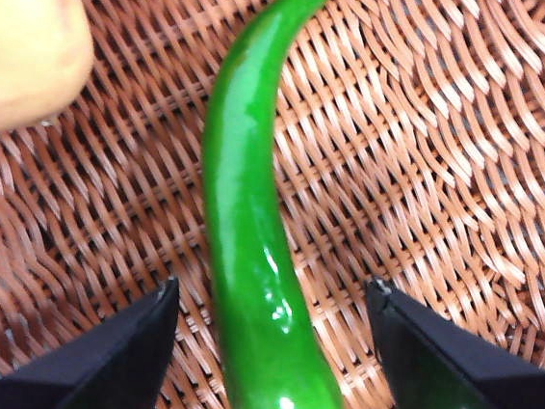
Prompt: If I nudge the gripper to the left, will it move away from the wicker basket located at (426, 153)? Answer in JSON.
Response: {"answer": true}

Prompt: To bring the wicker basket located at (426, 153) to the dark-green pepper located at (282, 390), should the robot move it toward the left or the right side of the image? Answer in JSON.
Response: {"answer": "left"}

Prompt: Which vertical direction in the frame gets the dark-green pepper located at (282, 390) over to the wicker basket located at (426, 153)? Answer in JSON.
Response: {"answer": "up"}

